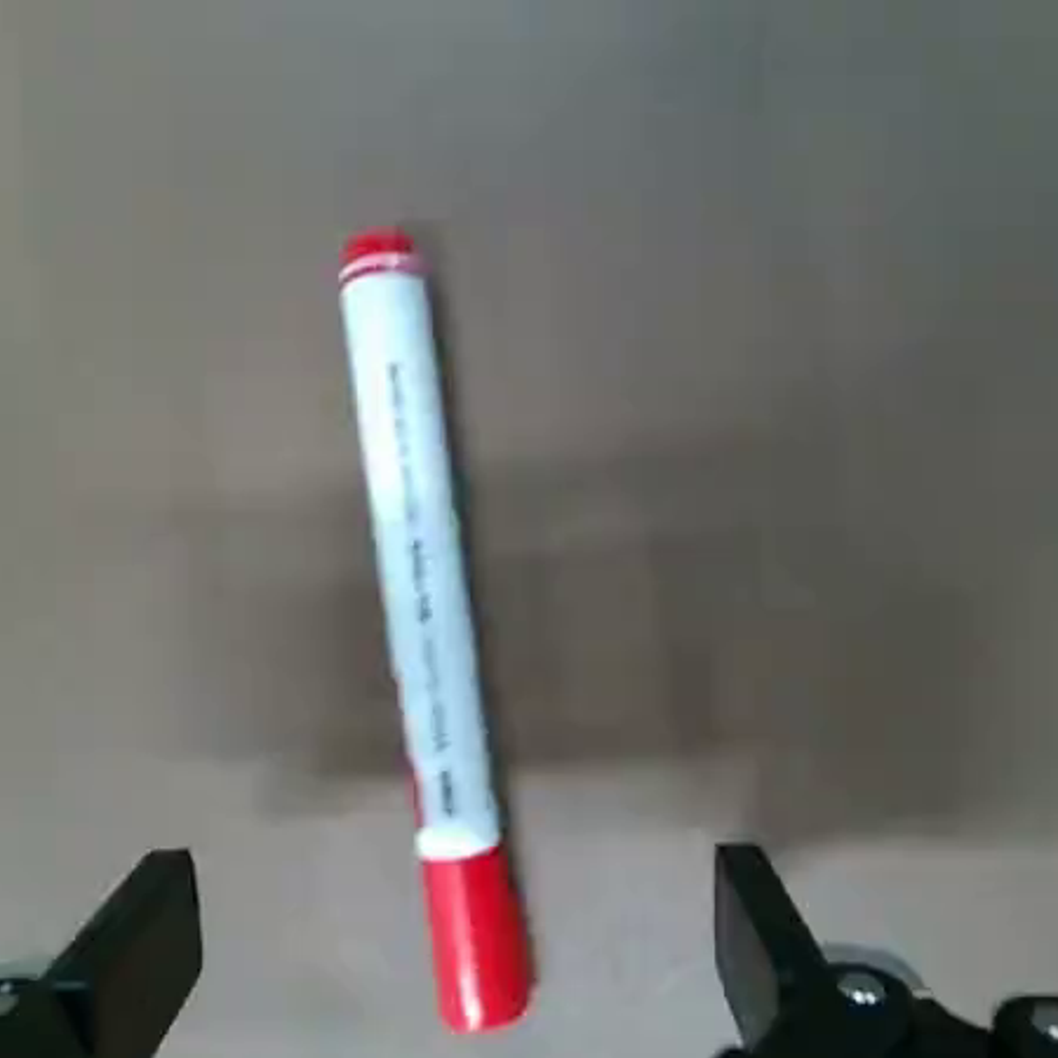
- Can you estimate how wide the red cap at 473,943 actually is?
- I'd put it at 1.6 centimetres.
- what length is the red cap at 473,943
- It's about 2.9 centimetres long.
